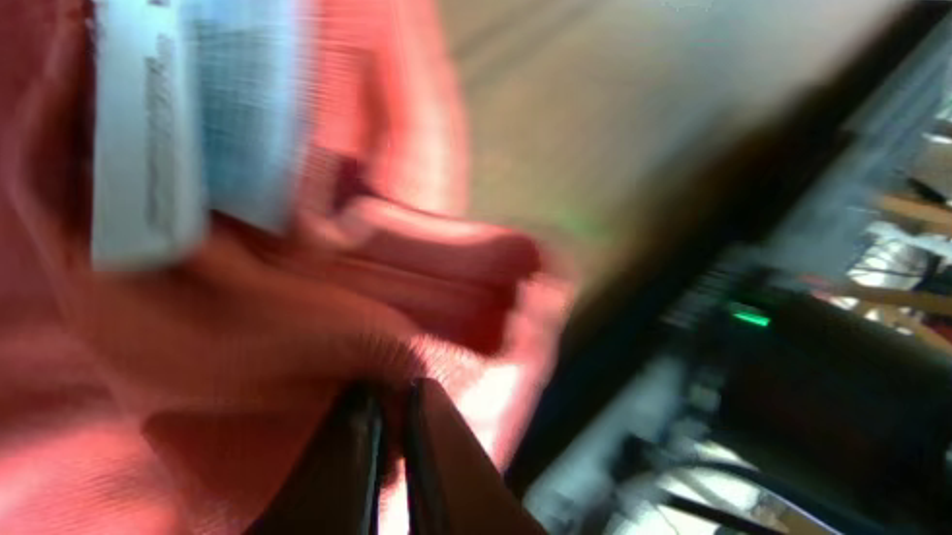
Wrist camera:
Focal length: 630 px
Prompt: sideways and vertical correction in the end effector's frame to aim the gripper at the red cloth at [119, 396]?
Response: 0.055 meters left, then 0.023 meters down.

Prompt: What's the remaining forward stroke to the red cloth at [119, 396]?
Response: 0.026 meters.

